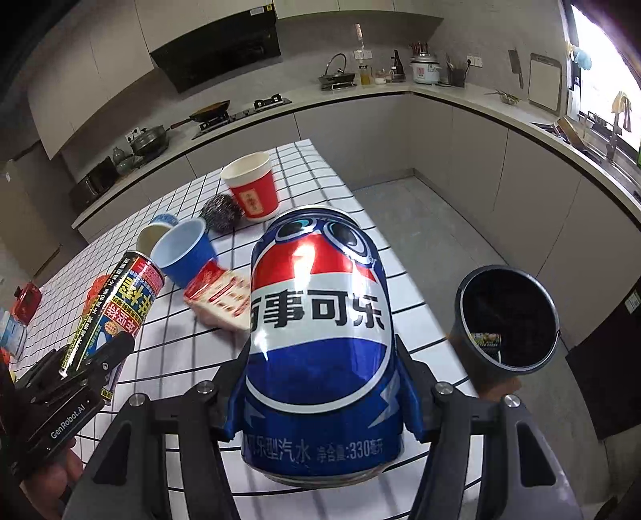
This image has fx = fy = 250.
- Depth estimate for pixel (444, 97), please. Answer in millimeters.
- 1020 millimeters
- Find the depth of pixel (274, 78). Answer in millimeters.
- 1469 millimeters
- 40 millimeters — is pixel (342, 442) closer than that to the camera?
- No
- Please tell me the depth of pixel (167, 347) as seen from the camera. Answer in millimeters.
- 219 millimeters
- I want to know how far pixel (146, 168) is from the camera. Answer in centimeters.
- 127.7 centimeters
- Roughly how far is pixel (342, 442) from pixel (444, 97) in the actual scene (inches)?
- 63.7 inches
